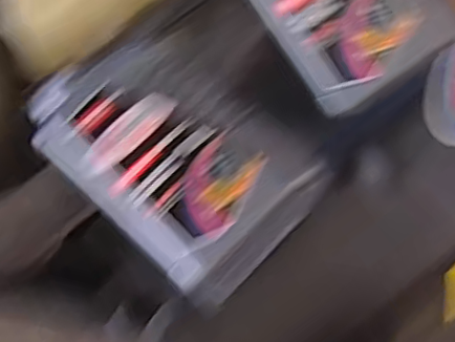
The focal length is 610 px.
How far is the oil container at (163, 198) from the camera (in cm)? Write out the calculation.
Edges: (54, 77), (252, 271)
Actual span ≈ 21.0 cm
Span in the image = √((252 − 54)² + (271 − 77)²) = 277 px
Distance from the camera = focal length × actual span ÷ span in the image = 610 × 21.0 ÷ 277 = 46.2 cm
